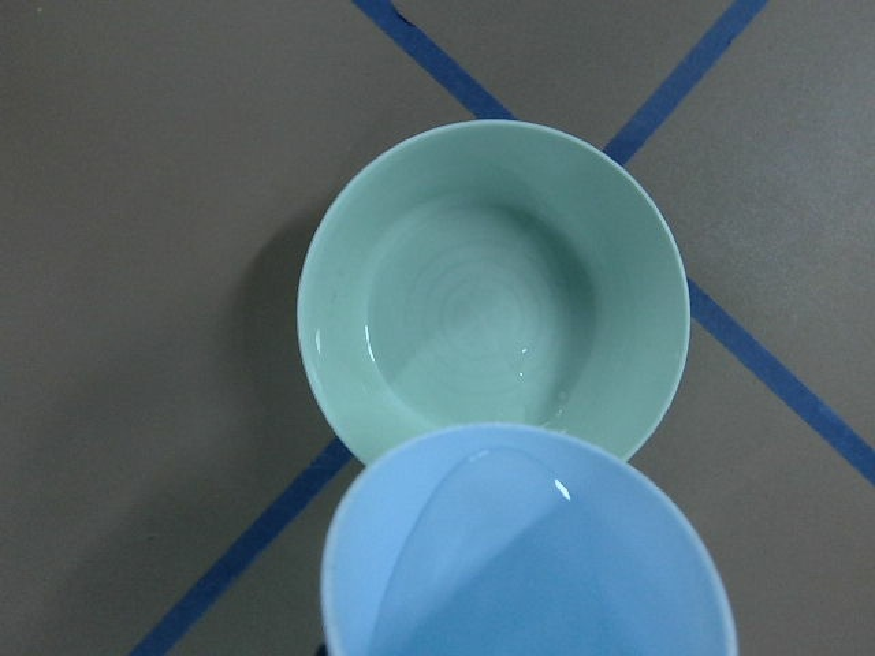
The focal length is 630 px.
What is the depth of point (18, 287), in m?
0.234
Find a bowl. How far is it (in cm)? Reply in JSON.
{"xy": [494, 276], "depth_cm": 23.2}
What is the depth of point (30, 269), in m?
0.234
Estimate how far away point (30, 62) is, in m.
0.235
